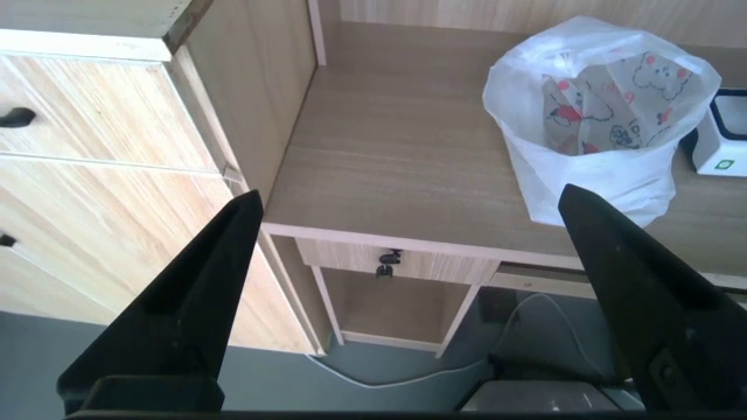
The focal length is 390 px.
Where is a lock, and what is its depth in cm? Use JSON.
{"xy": [385, 263], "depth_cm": 52.0}
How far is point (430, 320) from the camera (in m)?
1.02
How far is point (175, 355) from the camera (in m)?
0.08
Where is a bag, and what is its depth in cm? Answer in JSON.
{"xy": [595, 117], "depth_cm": 59.0}
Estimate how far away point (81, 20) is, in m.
0.29
